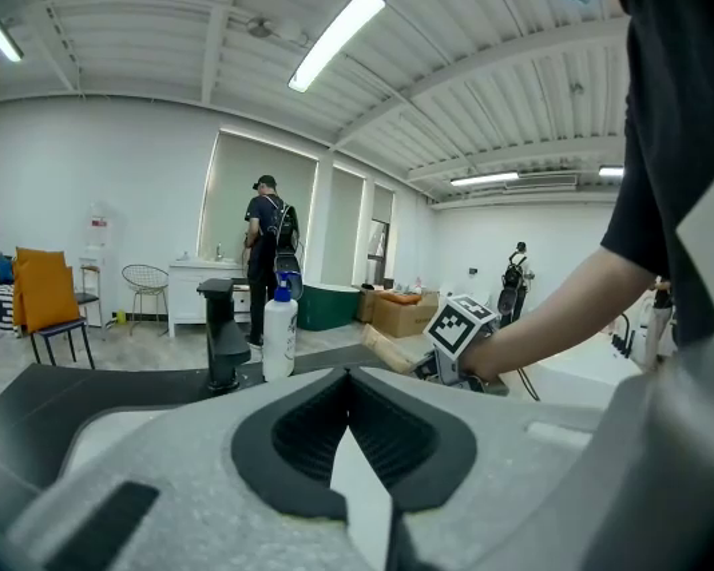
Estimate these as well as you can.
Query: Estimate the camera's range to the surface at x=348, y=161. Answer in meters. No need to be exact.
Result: 3.26 meters
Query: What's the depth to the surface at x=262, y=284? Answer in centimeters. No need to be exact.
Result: 181 centimeters
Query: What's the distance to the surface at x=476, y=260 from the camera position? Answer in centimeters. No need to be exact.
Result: 405 centimeters
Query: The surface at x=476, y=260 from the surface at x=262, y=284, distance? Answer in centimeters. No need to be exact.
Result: 419 centimeters
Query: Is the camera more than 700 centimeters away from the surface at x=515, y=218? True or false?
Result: false
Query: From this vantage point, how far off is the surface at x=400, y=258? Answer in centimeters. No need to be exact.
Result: 436 centimeters
